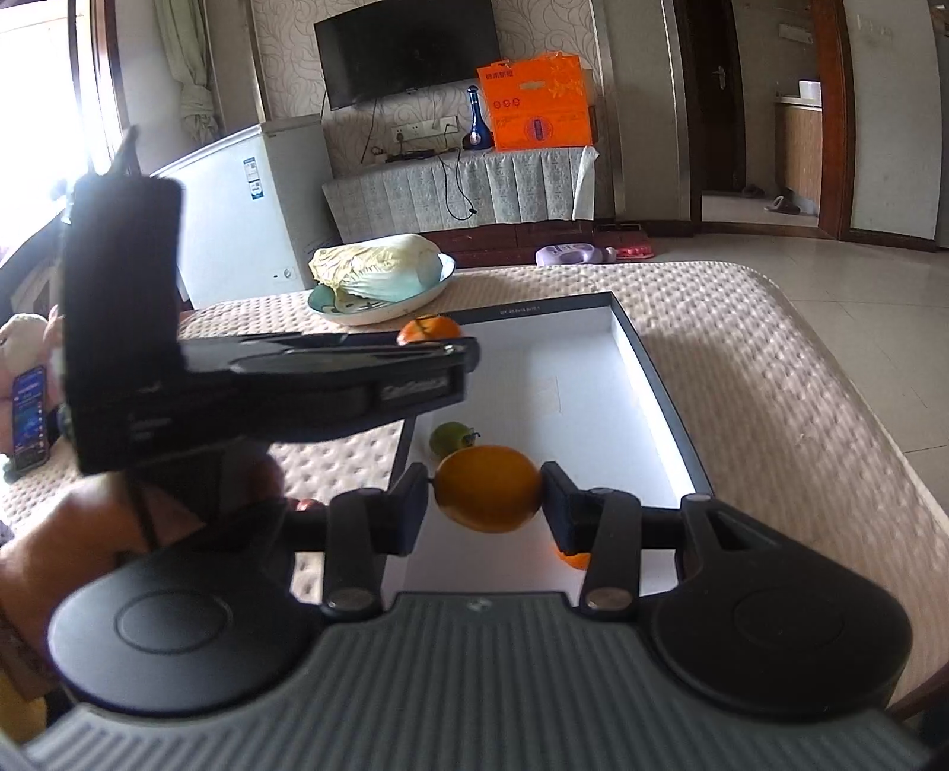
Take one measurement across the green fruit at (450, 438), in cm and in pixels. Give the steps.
Real span ~ 3.3 cm
Endpoints: (429, 448), (472, 428)
Span in pixels = sqrt((472 - 429)**2 + (448 - 428)**2) = 47 px
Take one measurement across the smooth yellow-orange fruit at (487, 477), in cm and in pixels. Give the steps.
Real span ~ 2.6 cm
Endpoints: (487, 445), (487, 532)
Span in pixels = 532 - 445 = 87 px
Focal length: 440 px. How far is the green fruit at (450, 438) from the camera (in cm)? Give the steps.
Distance = focal length * real span / span in pixels = 440 * 3.3 / 47 = 30.9 cm
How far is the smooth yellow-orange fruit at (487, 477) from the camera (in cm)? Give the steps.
Distance = focal length * real span / span in pixels = 440 * 2.6 / 87 = 13.1 cm
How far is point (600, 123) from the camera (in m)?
1.821
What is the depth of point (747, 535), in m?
0.069
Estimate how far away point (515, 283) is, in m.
0.567
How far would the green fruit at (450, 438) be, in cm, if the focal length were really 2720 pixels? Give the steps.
Distance = focal length * real span / span in pixels = 2720 * 3.3 / 47 = 191.0 cm
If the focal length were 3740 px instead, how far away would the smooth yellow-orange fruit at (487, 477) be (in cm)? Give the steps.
Distance = focal length * real span / span in pixels = 3740 * 2.6 / 87 = 111.8 cm
